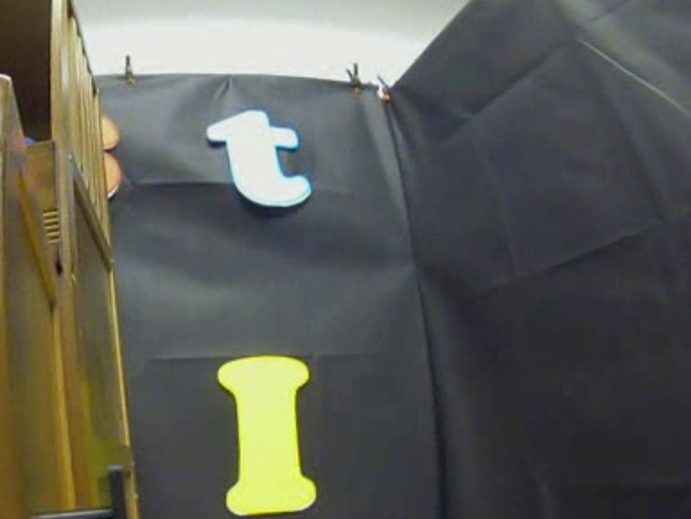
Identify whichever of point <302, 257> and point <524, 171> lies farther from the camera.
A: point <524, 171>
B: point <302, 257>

B: point <302, 257>

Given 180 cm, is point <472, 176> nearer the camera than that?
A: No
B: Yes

B: Yes

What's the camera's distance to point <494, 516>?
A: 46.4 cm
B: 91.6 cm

B: 91.6 cm

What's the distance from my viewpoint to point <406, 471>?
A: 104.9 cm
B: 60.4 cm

A: 104.9 cm

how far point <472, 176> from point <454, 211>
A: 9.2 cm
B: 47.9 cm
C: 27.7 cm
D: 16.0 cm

A: 9.2 cm

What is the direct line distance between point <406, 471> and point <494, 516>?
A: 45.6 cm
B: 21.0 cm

B: 21.0 cm

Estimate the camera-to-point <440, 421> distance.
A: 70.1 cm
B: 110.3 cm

B: 110.3 cm

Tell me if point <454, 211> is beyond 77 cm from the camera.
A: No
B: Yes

B: Yes

